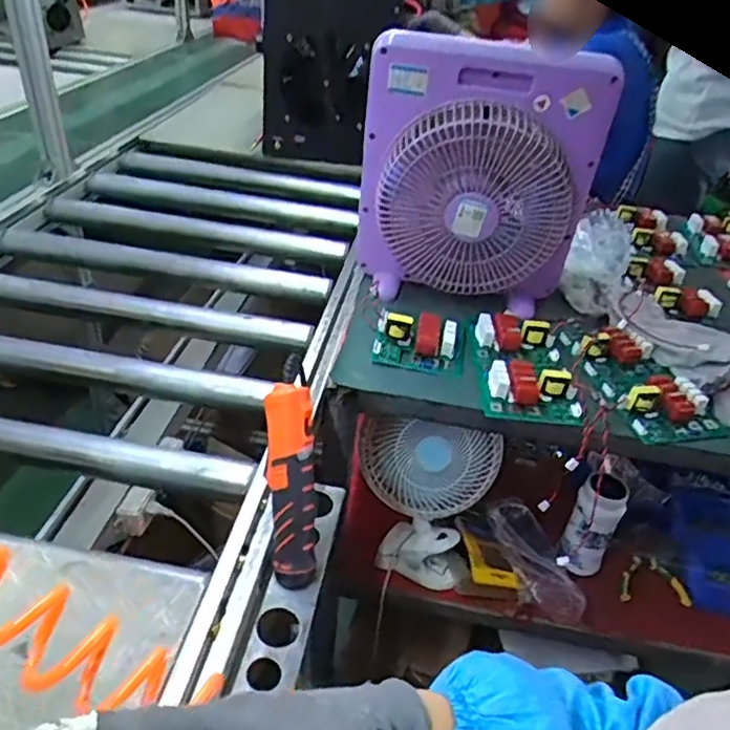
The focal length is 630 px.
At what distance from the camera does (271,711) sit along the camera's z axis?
29.2 cm

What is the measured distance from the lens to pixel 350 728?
0.973 ft

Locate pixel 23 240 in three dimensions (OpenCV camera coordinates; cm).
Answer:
(-58.1, -21.1, 107.5)

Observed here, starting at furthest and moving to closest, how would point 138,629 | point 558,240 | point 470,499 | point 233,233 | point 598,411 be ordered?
point 233,233
point 470,499
point 558,240
point 598,411
point 138,629

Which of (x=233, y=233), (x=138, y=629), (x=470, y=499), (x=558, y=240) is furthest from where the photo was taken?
(x=233, y=233)

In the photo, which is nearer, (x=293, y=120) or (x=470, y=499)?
(x=470, y=499)

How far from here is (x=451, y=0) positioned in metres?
2.436

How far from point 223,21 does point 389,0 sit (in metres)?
1.515

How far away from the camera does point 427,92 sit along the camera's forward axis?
76.2 centimetres

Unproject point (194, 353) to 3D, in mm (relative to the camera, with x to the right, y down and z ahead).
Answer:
(-358, -23, 1327)

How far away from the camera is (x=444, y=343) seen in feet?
2.712

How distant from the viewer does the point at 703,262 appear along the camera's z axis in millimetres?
1114

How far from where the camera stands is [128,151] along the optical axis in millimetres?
1426

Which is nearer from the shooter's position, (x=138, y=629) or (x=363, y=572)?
(x=138, y=629)

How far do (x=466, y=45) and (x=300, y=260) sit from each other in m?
0.583

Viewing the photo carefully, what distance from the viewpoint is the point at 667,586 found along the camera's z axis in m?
1.031

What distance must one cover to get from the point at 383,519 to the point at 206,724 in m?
0.755

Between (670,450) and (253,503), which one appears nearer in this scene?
(253,503)

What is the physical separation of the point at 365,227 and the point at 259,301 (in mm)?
278

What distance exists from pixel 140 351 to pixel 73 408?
30.3 centimetres

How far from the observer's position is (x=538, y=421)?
0.762 m

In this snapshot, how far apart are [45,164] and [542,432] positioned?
3.412 ft

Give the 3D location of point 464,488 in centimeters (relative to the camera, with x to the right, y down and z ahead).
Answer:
(14.9, 18.5, 94.7)
